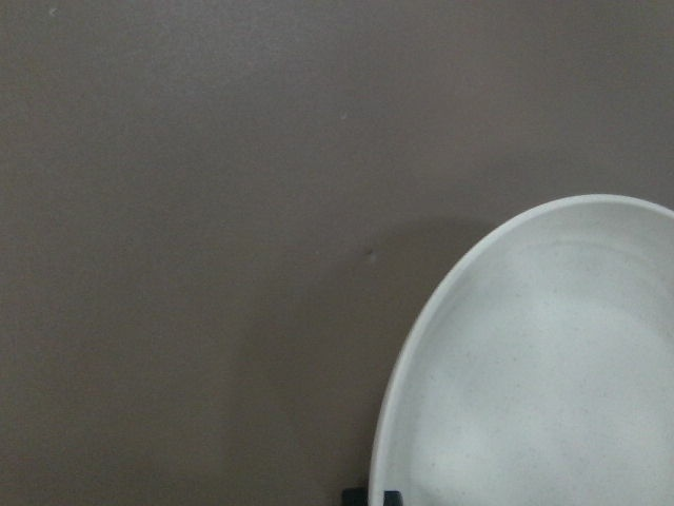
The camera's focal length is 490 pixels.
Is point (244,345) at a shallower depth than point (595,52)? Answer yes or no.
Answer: Yes.
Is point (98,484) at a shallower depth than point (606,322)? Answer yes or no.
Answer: Yes.
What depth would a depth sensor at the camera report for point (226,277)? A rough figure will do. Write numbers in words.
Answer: One hundred fifty-eight millimetres.
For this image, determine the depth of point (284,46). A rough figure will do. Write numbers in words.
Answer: One hundred eighty millimetres.
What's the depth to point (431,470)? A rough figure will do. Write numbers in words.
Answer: One hundred seventy-one millimetres.
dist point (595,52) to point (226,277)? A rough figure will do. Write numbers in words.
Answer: Two hundred twenty-one millimetres.
